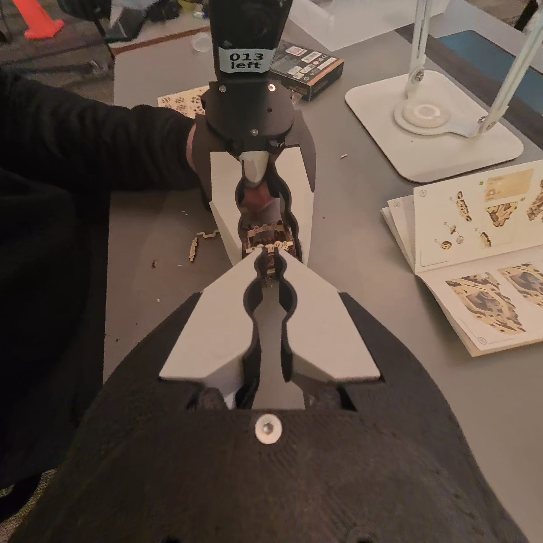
* **nearest pick (the point at [127, 217], the point at [262, 318]):** The point at [262, 318]
* **dist the point at [312, 494] to the point at [157, 84]:** 62.2 cm
* **the point at [240, 164] camera distance:** 18.2 cm
